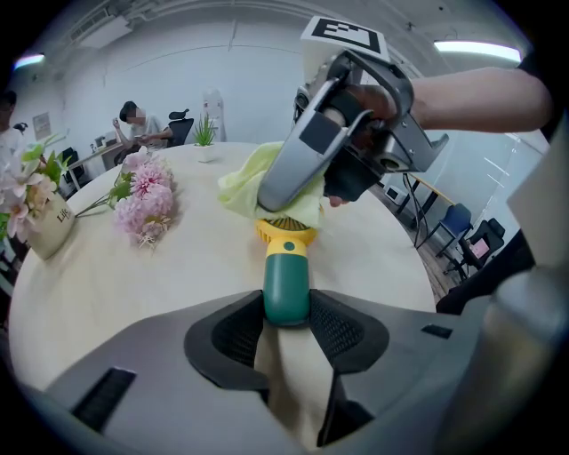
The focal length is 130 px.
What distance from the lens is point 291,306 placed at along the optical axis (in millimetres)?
103

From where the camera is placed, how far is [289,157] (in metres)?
0.083

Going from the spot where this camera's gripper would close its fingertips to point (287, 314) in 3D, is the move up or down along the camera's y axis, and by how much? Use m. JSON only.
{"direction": "down", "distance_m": 0.019}

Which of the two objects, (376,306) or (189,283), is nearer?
(376,306)

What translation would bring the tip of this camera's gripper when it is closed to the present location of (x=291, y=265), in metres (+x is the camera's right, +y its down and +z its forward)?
(-0.002, -0.019, 0.008)

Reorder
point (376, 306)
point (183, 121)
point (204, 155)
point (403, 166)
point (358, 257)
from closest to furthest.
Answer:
point (376, 306), point (403, 166), point (358, 257), point (204, 155), point (183, 121)

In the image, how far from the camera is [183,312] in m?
0.060

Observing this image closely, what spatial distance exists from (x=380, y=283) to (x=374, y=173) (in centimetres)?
12.8

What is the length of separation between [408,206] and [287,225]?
12.068 ft

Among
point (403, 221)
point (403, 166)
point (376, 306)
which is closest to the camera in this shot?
point (376, 306)

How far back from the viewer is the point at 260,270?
0.432 ft

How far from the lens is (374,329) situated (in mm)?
50

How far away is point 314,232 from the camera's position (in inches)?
5.48

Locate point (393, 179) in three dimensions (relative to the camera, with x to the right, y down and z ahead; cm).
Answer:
(288.5, -127.8, 288.3)

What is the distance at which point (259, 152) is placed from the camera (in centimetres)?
10.3

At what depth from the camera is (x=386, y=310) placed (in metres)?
0.060

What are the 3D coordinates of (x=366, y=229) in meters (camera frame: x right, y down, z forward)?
(0.143, 0.004, 0.212)

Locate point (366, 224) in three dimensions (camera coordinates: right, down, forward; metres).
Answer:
(0.151, -0.005, 0.224)

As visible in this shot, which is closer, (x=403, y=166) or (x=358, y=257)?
(x=403, y=166)

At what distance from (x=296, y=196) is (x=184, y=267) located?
5.13 inches

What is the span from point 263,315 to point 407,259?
23.3cm

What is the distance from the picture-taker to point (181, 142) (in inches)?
55.10

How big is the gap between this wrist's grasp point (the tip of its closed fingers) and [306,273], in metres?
0.019

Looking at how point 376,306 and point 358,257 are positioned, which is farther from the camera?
point 358,257

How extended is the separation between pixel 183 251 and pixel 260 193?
112 mm

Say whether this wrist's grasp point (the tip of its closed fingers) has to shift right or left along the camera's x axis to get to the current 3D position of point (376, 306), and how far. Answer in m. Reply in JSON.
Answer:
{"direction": "right", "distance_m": 0.050}

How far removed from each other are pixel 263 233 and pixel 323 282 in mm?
81
